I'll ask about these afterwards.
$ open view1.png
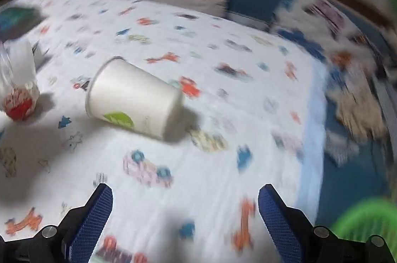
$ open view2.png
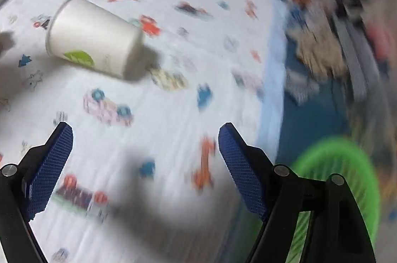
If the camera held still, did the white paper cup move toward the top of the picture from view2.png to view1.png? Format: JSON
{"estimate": "no"}
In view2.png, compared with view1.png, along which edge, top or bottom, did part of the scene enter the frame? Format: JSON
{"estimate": "bottom"}
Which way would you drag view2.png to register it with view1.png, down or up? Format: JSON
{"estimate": "down"}
